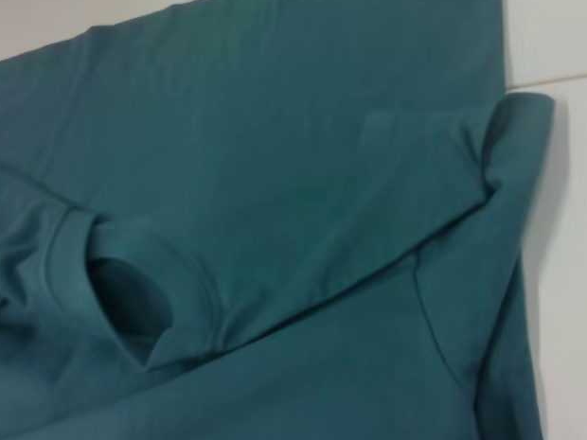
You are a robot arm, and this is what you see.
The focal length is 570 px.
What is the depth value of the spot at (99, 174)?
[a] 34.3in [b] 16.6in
[b]
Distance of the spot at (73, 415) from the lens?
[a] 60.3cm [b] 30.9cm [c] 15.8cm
[b]
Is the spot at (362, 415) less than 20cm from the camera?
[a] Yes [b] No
[b]
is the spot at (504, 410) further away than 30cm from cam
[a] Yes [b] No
[b]
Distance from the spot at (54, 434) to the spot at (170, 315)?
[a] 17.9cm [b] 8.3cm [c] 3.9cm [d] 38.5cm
[b]
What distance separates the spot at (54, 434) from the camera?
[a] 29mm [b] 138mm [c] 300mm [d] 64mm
[c]
